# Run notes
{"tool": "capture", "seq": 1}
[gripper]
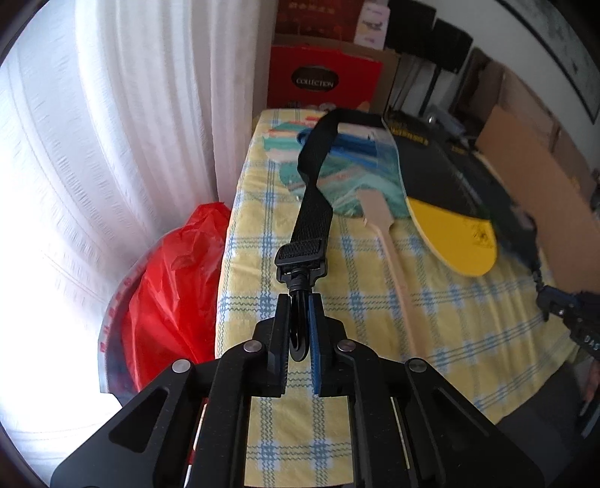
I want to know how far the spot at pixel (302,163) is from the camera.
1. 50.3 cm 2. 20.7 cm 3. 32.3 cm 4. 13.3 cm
2.
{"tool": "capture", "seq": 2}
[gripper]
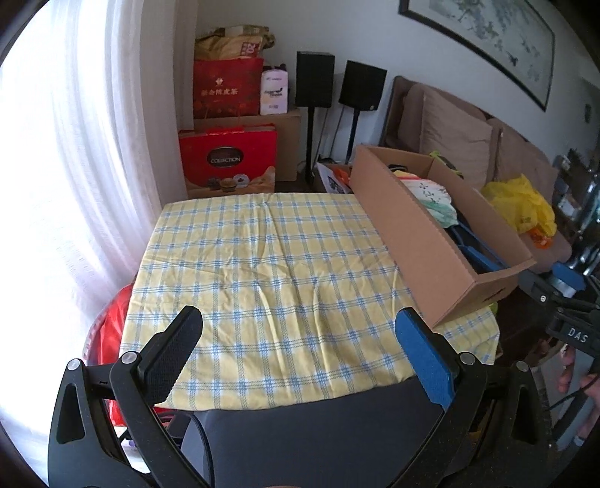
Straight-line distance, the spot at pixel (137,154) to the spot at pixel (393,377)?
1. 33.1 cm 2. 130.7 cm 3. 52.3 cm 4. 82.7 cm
3.
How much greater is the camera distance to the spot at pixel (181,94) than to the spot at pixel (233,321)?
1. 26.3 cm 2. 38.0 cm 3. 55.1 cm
1.
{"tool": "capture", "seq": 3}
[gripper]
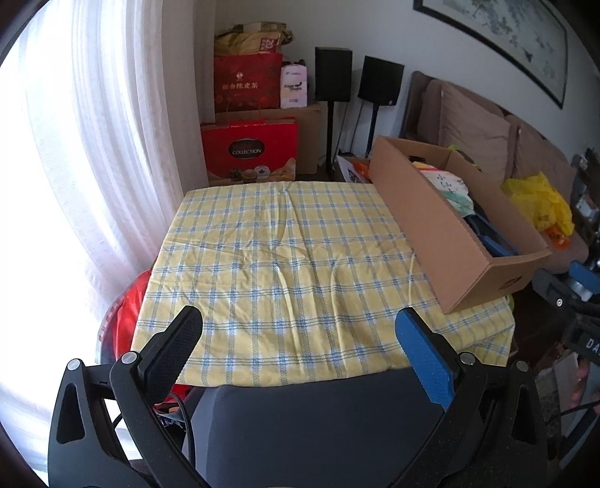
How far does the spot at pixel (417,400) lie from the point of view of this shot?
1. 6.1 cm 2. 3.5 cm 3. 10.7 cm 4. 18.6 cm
4.
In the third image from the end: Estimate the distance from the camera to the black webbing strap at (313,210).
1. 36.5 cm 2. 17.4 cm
2.
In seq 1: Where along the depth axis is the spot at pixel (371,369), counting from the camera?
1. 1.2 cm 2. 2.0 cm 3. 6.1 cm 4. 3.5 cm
3.
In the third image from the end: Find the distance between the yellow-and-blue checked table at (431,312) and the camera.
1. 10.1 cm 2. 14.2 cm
2.
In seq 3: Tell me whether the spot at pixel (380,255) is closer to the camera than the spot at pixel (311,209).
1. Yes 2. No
1.
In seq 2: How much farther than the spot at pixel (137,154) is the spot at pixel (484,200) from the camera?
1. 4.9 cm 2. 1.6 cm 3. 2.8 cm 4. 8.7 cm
1.
